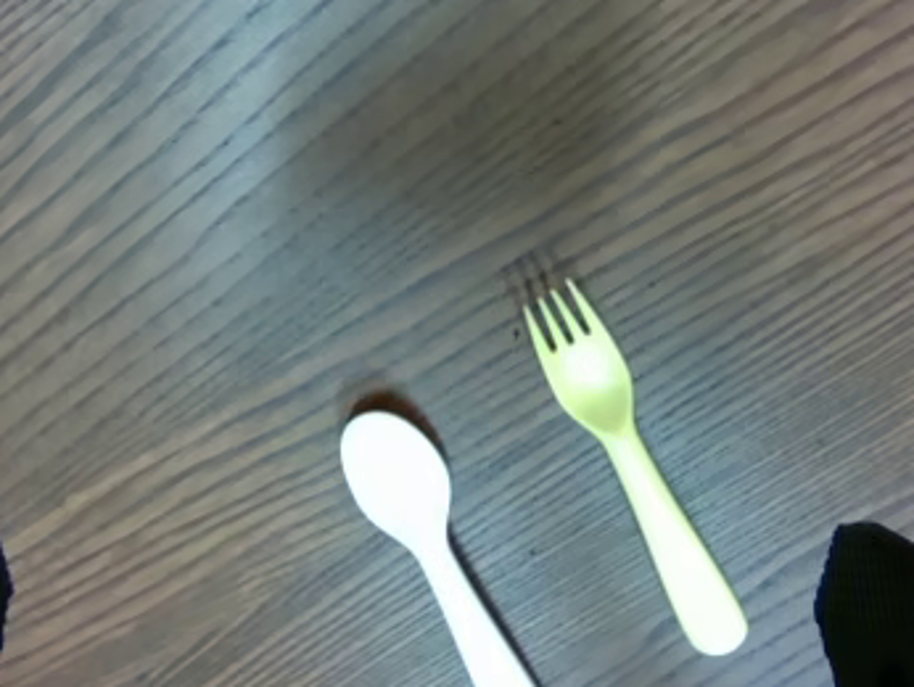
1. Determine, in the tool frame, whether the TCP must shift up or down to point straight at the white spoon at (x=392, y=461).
down
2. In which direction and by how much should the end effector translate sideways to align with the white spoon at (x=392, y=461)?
0.004 m left
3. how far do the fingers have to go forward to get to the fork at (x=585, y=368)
approximately 0.170 m
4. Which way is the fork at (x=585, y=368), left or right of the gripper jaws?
right
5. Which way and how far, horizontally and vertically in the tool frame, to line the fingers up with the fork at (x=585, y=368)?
0.060 m right, 0.079 m down
